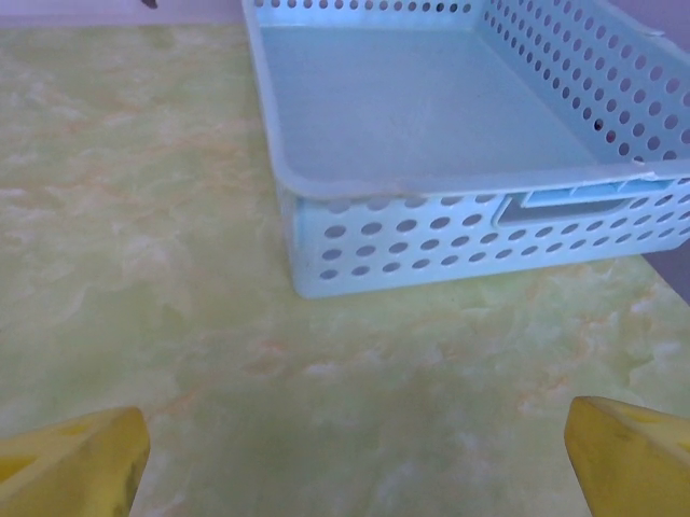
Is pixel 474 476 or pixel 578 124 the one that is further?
pixel 578 124

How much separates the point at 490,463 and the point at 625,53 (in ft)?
0.906

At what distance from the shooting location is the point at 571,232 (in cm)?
20.8

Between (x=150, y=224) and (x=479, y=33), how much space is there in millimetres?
372

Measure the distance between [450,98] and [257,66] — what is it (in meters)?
0.202

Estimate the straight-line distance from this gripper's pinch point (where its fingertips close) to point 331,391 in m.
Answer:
0.090

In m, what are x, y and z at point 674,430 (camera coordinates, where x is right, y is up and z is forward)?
(0.058, -0.030, 0.074)

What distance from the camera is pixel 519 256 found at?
0.711 feet

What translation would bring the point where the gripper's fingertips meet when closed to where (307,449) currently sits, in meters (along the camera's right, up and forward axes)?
(-0.018, -0.038, 0.071)

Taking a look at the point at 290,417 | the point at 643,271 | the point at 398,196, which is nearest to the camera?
the point at 398,196

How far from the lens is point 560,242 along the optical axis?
0.213m

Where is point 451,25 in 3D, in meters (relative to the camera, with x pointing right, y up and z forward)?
(0.104, 0.236, 0.420)

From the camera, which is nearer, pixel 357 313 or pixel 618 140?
pixel 357 313

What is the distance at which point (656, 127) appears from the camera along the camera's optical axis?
26.0 centimetres

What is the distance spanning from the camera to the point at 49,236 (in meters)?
0.217

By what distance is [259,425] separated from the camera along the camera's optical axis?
168mm

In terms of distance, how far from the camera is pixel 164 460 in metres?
0.156

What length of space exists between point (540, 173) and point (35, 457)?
0.166m

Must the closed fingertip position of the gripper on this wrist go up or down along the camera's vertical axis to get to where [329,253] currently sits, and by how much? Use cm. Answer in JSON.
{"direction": "up", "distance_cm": 3.9}

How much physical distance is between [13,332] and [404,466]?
0.177 m

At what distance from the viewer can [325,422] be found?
0.563 feet

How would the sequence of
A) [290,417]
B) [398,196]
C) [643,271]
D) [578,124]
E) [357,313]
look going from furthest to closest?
[578,124]
[643,271]
[357,313]
[290,417]
[398,196]

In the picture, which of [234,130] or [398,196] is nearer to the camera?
[398,196]

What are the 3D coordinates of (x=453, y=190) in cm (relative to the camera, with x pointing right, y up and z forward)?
(3.7, 2.4, 14.8)

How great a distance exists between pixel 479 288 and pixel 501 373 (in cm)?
4.8

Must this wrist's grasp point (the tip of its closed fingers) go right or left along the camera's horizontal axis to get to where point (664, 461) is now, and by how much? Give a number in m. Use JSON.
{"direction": "right", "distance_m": 0.048}

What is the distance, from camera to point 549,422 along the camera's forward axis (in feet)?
0.595
